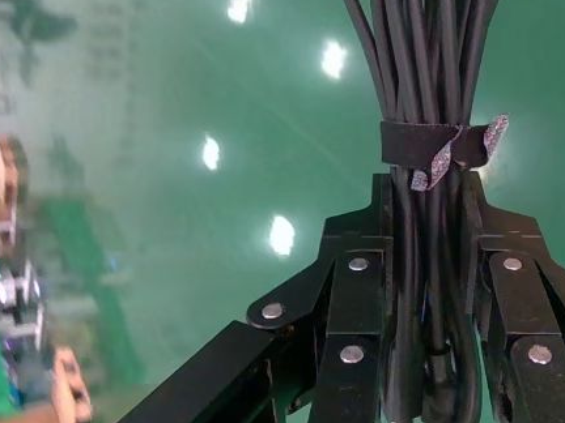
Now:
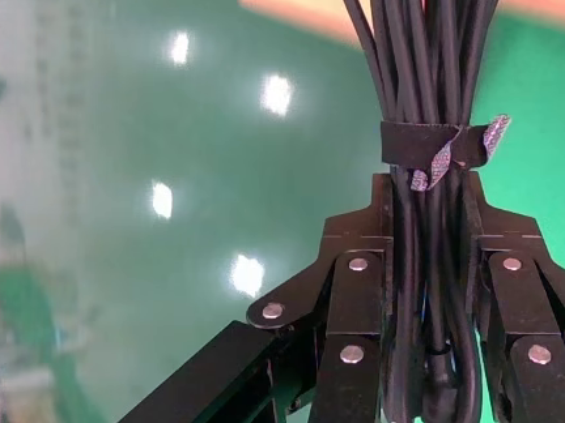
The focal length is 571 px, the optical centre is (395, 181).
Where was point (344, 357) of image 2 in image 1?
on the gripper
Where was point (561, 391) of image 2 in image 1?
on the gripper
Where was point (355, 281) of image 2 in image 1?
on the gripper
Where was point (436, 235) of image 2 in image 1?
moved
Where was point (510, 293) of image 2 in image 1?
on the gripper
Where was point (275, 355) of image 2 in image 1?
on the gripper
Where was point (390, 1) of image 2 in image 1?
moved
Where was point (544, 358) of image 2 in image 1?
on the gripper
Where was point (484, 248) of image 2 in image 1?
on the gripper
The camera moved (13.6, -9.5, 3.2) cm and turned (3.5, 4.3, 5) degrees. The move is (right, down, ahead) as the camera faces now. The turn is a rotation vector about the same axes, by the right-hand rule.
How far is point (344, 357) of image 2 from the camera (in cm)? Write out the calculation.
Same point in image 1: it moves with the camera, so can't triangulate
Depth by eye ≈ 9.4 cm
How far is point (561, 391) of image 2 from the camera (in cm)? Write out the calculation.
Same point in image 1: it moves with the camera, so can't triangulate
Depth by eye ≈ 8.5 cm
